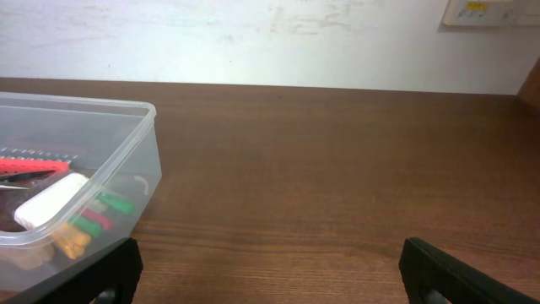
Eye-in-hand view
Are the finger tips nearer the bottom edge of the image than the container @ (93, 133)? yes
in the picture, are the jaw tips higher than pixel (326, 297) yes
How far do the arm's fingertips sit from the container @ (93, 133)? approximately 12.9 inches
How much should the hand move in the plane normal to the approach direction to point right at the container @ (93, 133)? left 8.5 inches; down 1.9 inches
